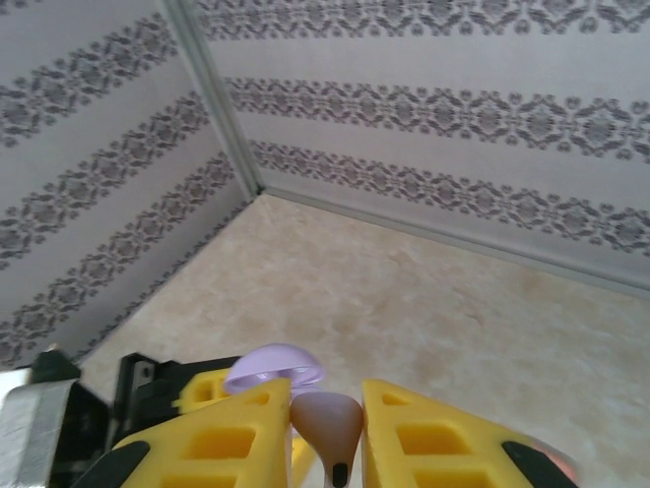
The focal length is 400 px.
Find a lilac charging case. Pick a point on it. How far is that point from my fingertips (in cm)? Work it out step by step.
Where the fingertips would meet: pixel (327, 399), depth ≈ 9.3 cm
Lilac charging case: pixel (271, 361), depth ≈ 18.3 cm
Ahead = object depth - fingertip depth = 18.3 - 9.3 = 9.0 cm
Right of the fingertips ≈ -2.5 cm
Down from the fingertips ≈ 1.6 cm
Total distance = √(ahead² + right² + down²) = √(9.0² + (-2.5)² + 1.6²) = 9.5 cm
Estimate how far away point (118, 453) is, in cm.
6.1
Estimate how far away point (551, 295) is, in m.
0.533
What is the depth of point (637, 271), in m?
0.519
